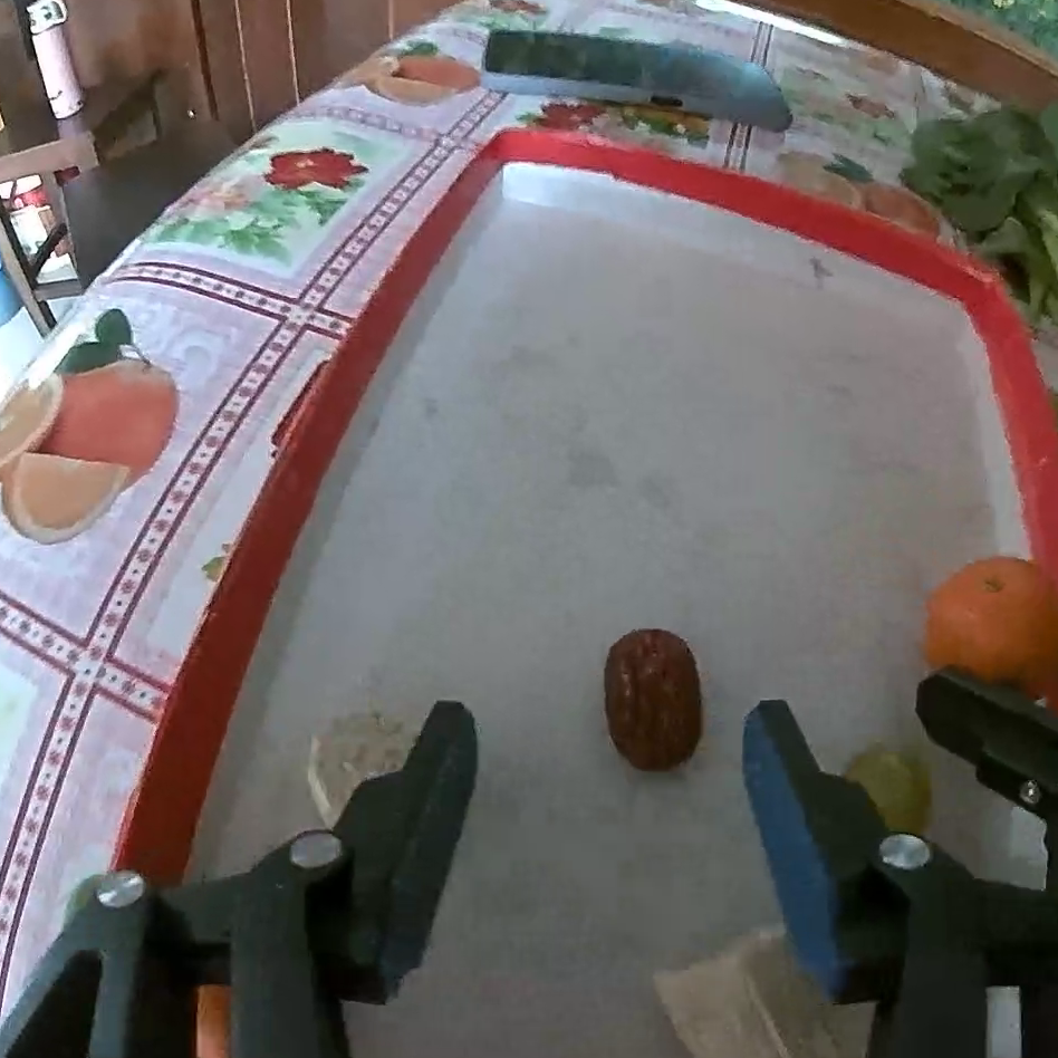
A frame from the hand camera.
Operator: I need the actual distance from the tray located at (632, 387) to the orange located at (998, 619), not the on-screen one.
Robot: ~11.9 cm.
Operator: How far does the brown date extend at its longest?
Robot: ~2.9 cm.
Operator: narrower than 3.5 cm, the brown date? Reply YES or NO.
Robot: YES.
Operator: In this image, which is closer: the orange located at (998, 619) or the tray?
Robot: The orange.
